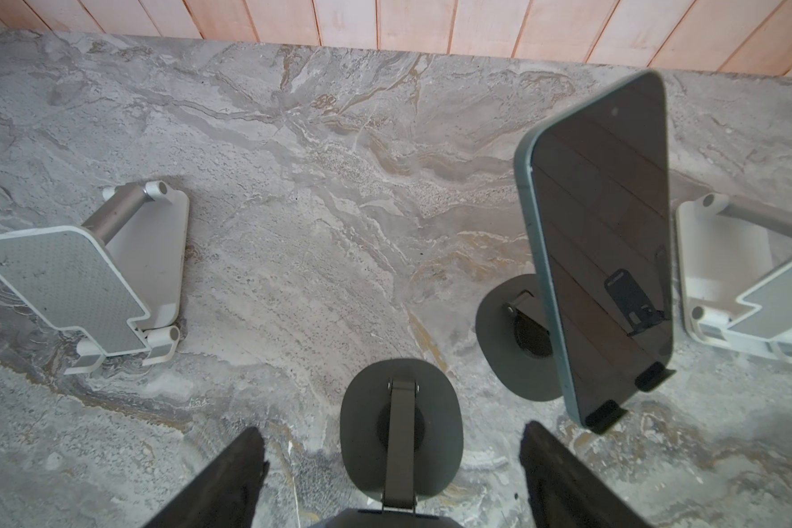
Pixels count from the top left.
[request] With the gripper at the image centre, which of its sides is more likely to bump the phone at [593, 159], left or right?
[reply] right
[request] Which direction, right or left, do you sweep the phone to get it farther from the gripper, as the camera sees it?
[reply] right
